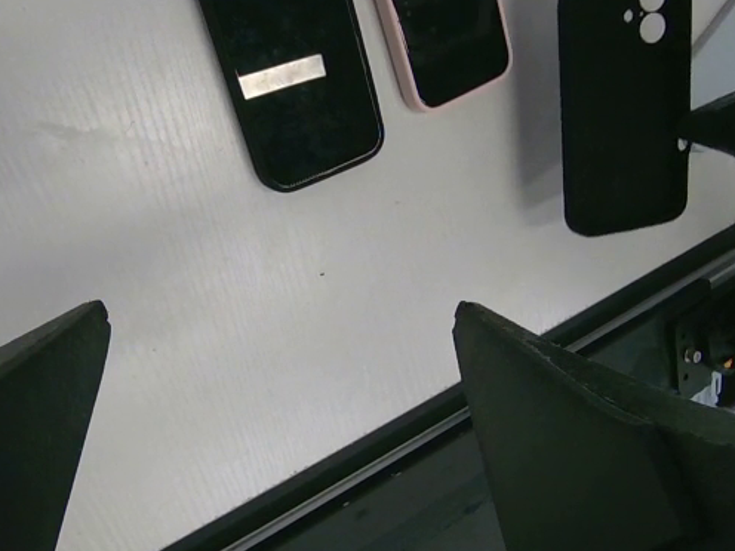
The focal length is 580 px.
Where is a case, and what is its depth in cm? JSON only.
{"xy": [624, 98], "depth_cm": 33.6}
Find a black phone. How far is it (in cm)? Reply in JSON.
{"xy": [276, 31], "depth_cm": 28.2}
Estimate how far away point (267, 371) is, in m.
0.33
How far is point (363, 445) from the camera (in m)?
0.36
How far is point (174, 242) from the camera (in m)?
0.29
